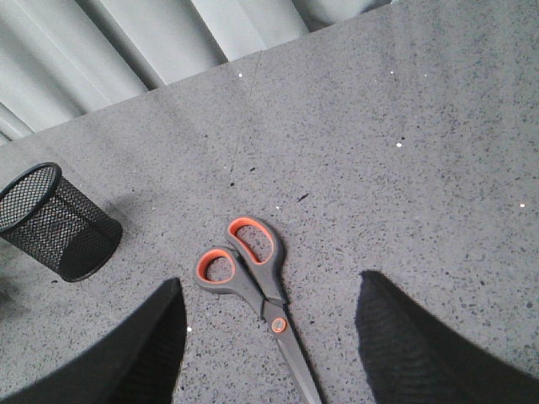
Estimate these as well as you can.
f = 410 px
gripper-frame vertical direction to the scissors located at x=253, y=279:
down
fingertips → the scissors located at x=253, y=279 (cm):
21.6
